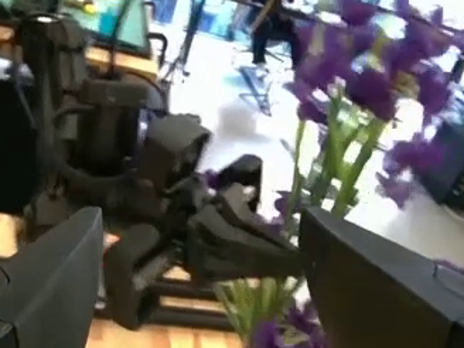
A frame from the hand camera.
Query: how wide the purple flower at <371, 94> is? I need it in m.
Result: 0.018 m.
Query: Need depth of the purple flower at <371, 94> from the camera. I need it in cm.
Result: 23.2 cm.
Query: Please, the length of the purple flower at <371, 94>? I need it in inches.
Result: 1.0 in.
